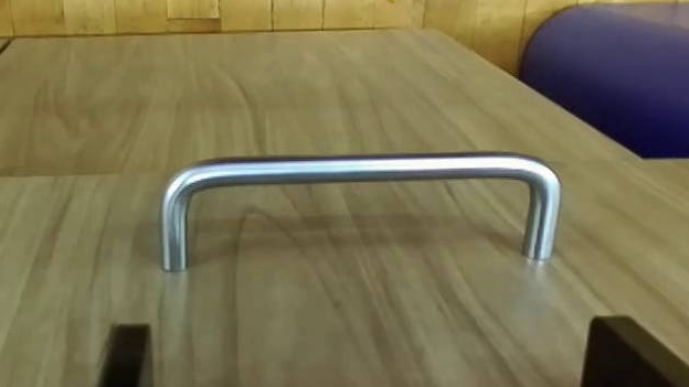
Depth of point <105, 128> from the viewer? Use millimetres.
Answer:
approximately 529 mm
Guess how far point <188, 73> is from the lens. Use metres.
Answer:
approximately 0.684 m
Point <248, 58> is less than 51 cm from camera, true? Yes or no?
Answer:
no
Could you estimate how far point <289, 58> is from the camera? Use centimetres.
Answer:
approximately 73.7 cm
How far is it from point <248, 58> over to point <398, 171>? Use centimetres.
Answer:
approximately 49.8 cm
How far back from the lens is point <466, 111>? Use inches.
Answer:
approximately 23.0 in
